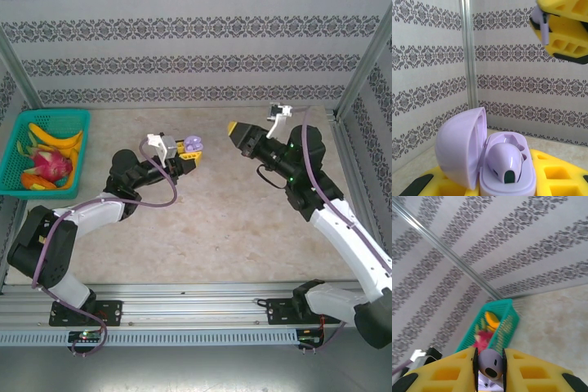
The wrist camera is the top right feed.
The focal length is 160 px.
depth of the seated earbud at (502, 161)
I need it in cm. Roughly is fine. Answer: 6 centimeters
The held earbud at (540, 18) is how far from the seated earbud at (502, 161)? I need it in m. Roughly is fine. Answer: 0.11 meters
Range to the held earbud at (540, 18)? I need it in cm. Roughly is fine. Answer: 13 centimeters
